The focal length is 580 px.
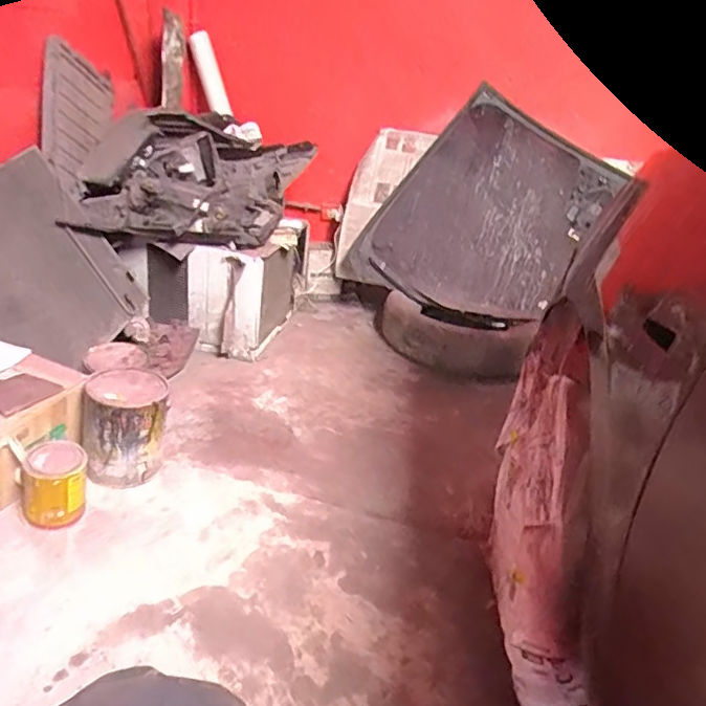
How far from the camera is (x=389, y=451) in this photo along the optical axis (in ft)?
4.978

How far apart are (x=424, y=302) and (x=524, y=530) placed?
111.8 centimetres

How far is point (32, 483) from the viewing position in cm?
100.4

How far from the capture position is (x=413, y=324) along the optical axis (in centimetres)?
180.2

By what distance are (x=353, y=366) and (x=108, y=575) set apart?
93.9 cm

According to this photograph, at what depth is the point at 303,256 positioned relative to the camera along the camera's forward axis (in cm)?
186.6

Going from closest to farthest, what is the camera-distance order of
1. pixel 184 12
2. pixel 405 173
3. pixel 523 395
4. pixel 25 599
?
pixel 25 599
pixel 523 395
pixel 184 12
pixel 405 173

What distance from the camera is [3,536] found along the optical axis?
3.309 feet

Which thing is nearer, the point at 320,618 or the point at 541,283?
the point at 320,618

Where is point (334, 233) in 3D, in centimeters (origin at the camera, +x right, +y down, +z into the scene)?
(-6.1, -39.6, 192.7)

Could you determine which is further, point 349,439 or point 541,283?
point 541,283

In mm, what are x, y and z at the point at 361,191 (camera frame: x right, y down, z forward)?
(28, -500, 1804)

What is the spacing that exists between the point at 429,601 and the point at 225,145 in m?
1.099

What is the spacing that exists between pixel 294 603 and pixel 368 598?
14.0cm

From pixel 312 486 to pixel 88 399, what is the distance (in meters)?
0.546

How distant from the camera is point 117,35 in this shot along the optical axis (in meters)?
1.257

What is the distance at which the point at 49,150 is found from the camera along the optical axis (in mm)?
1212

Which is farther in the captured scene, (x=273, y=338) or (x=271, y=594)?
(x=273, y=338)

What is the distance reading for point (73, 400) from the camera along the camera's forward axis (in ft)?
3.611

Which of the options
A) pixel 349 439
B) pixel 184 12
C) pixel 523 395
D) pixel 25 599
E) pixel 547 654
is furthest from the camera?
pixel 349 439

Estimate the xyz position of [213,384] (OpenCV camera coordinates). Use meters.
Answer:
(-0.404, 0.092, 1.687)

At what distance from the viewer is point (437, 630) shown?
41.94 inches

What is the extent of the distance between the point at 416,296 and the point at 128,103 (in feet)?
3.366
